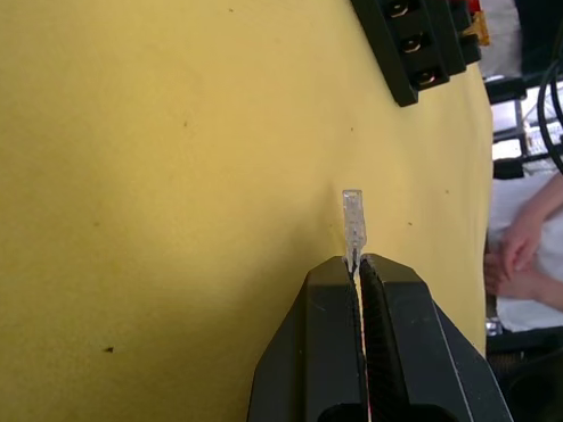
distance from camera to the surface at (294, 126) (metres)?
0.114 m
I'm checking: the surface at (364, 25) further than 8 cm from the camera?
yes
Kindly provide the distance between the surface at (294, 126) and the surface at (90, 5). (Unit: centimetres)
5.4 cm
